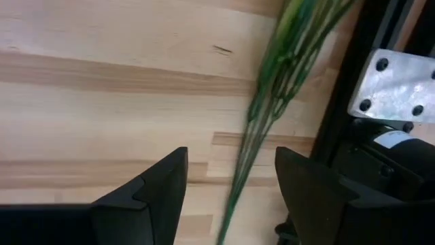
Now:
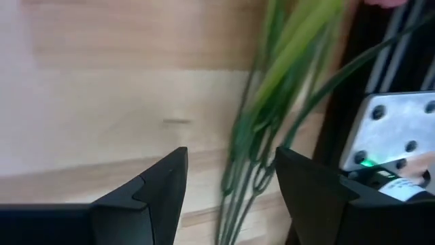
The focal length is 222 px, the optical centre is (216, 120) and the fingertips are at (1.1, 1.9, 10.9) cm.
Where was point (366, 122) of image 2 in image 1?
[371, 72]
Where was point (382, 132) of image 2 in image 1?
[386, 86]
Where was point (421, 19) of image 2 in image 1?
out of view
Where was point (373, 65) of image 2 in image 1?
[380, 23]
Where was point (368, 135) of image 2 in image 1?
[372, 84]
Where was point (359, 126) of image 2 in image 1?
[365, 75]
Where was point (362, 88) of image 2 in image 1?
[370, 42]
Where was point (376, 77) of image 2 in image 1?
[382, 33]
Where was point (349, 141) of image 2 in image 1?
[357, 88]
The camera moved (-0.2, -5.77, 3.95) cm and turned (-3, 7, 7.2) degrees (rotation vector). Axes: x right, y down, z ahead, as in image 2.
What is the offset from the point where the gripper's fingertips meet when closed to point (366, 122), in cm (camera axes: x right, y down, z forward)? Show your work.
In image 1: (371, 72)
Lens distortion: small
Corrected for the turn = (371, 72) rotated by (3, -7, -7.2) degrees = (328, 47)
Disparity in y = 47 − 122 = -75 px
Pixels from centre = 47 − 120 = -73 px
Depth = (focal length × move down − pixels from centre × move ahead) ÷ disparity = (222 × (-5.77) − (-73) × 3.95) ÷ (-75) = (-1280.94 − (-288.35)) ÷ (-75) = -992.59 ÷ (-75) = 13.2 cm
Right of the camera ≈ 9.1 cm
Down from the camera ≈ 0.2 cm
From the fingertips = (right, down, depth) − fingertips = (9.1, 0.2, 13.2) − (1.1, 1.9, 10.9) = (8.0, -1.7, 2.3) cm
Would the fingertips close on that exact spot? no
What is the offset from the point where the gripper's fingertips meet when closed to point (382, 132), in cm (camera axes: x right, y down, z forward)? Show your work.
In image 1: (386, 86)
Lens distortion: small
Corrected for the turn = (386, 86) rotated by (3, -7, -7.2) degrees = (342, 59)
Disparity in y = 59 − 132 = -73 px
Pixels from centre = 59 − 120 = -61 px
Depth = (focal length × move down − pixels from centre × move ahead) ÷ disparity = (222 × (-5.77) − (-61) × 3.95) ÷ (-73) = (-1280.94 − (-240.95)) ÷ (-73) = -1039.99 ÷ (-73) = 14.2 cm
Right of the camera ≈ 10.8 cm
Down from the camera ≈ 0.8 cm
From the fingertips = (right, down, depth) − fingertips = (10.8, 0.8, 14.2) − (1.1, 1.9, 10.9) = (9.7, -1.1, 3.3) cm
Would the fingertips close on that exact spot? no
